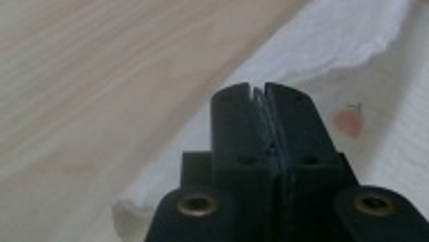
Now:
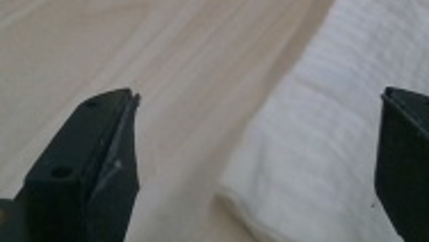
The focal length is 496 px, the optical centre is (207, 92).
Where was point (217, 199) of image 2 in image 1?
hidden
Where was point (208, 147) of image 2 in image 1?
hidden
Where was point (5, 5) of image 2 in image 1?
[109, 74]
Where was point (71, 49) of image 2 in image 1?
[160, 103]
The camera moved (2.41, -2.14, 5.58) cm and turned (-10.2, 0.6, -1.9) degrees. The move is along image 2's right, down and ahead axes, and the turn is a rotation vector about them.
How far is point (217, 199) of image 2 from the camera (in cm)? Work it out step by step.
Same point in image 1: hidden, so can't triangulate
Depth ≈ 15.6 cm
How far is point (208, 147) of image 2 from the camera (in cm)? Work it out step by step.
Same point in image 1: hidden, so can't triangulate
Depth ≈ 16.5 cm
